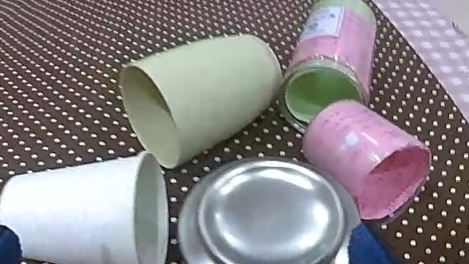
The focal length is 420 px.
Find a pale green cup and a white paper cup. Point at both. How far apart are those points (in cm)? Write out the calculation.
Pale green cup: at (188, 96), depth ≈ 26.8 cm
White paper cup: at (101, 217), depth ≈ 20.6 cm
Offset in the image plane ≈ 7.7 cm
Depth offset = 26.8 − 20.6 = 6.2 cm
Distance = √(offset in the image plane² + depth offset²) = √(7.7² + 6.2²) = 9.9 cm
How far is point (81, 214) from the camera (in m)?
0.210
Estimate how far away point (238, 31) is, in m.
0.456
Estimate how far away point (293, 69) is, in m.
0.296
